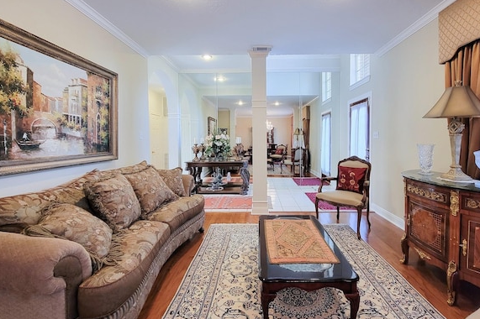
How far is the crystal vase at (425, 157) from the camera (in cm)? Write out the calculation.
Edges: (425, 143), (425, 174)
True size ≈ 31.1 cm
Size in pixels = 174 - 143 = 31 px
Focal length ≈ 230 px
Distance = focal length × true size / size in pixels = 230 × 31.1 / 31 = 230.7 cm
